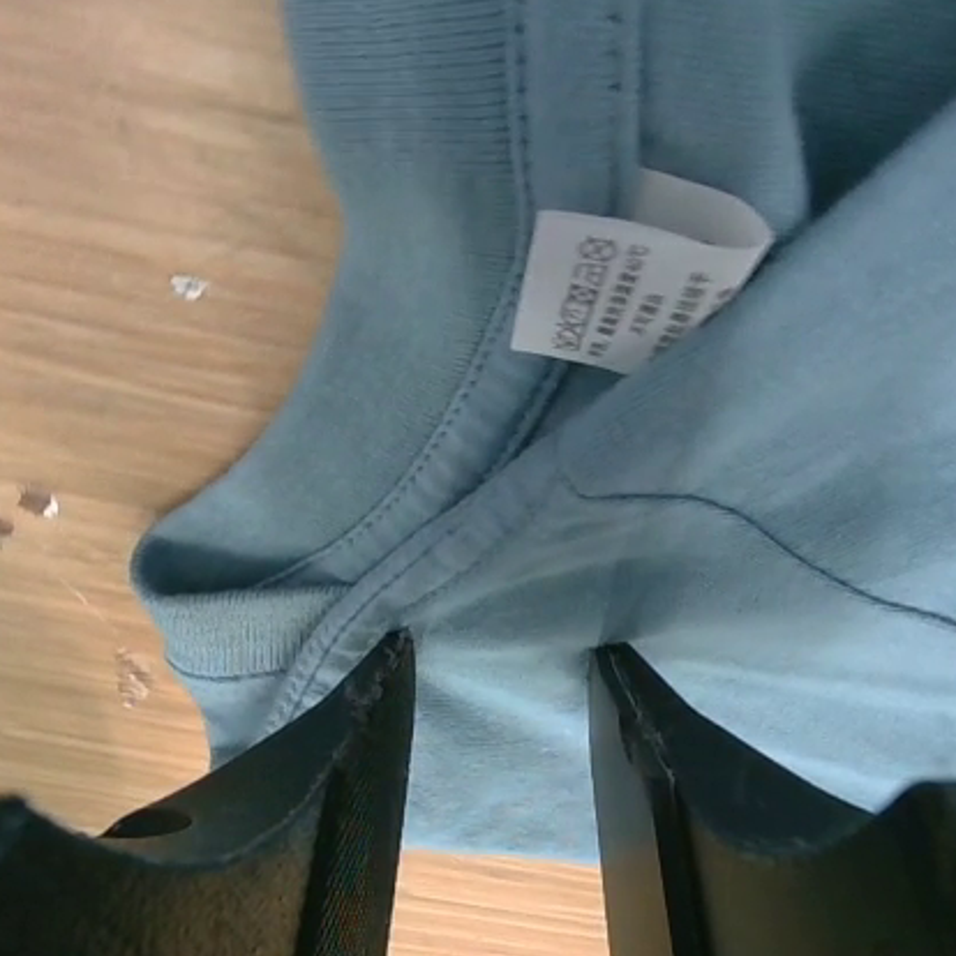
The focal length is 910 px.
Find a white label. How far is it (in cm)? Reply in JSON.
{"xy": [620, 287], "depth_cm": 10.1}
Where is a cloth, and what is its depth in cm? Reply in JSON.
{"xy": [922, 518], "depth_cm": 12.4}
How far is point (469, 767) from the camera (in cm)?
17.0
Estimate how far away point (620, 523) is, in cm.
12.7
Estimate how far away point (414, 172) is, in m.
0.094
